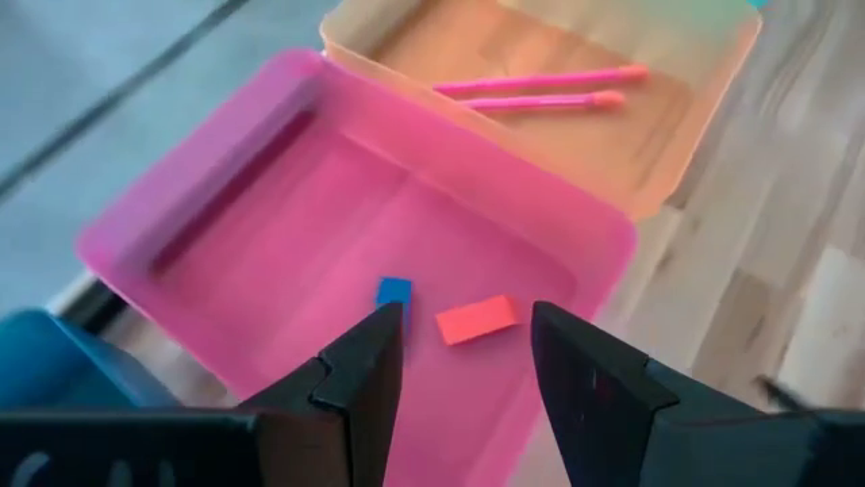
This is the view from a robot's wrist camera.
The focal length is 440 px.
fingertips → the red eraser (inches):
6.4
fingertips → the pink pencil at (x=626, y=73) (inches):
12.9
